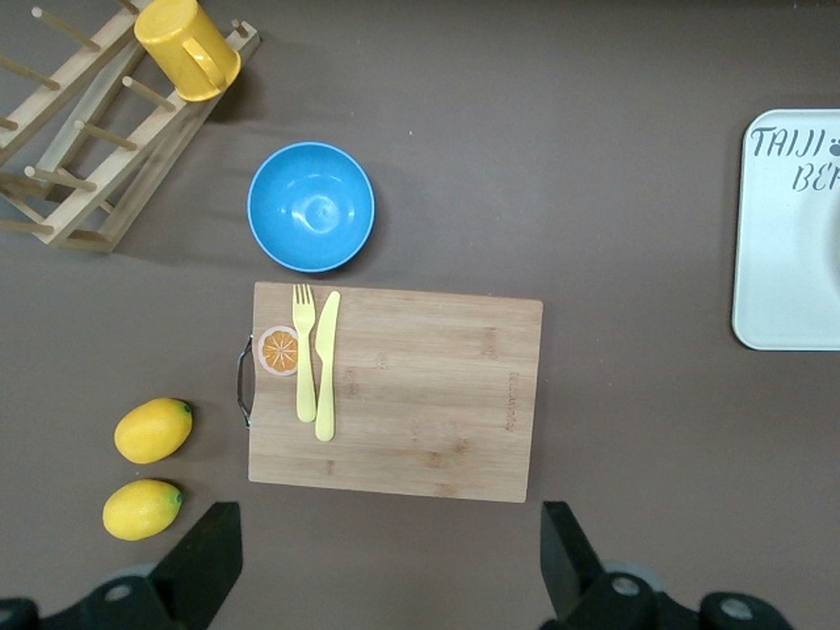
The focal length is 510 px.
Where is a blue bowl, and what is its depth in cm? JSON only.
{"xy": [310, 196], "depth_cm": 56.3}
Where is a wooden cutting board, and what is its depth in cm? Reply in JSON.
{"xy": [436, 368], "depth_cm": 58.0}
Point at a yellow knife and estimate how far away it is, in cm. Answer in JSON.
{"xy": [324, 337], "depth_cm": 57.7}
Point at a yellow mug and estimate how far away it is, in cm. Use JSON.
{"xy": [173, 29], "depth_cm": 45.1}
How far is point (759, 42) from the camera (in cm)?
55.0
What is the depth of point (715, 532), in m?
0.598
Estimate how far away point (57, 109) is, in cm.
53.4
